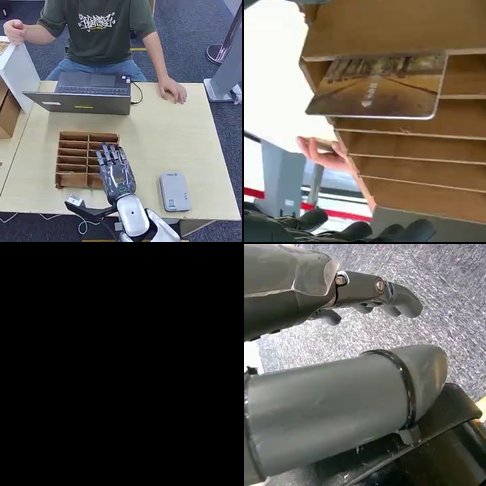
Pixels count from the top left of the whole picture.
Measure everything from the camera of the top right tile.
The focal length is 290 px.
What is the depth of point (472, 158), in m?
0.17
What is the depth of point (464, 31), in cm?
11.8
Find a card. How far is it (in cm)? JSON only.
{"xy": [380, 87], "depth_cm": 12.0}
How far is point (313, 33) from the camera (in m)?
0.15
